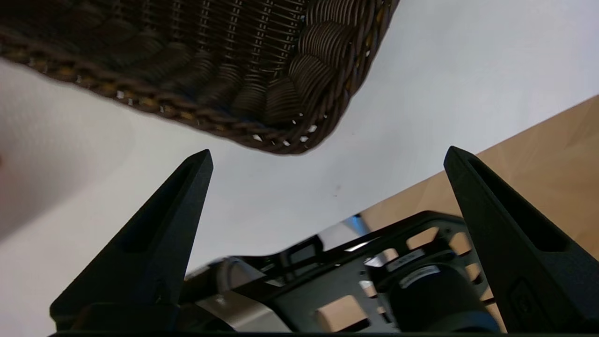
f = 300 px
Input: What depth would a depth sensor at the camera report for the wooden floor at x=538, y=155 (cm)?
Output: 118.8 cm
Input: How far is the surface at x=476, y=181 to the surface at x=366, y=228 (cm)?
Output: 22.7 cm
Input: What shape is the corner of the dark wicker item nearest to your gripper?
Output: It is a rounded corner.
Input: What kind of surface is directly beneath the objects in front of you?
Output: A plain white surface
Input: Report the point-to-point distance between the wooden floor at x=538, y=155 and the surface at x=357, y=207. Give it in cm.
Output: 125.2 cm
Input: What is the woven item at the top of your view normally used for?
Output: Holding or carrying things
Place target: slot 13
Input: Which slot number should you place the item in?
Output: Slot 13
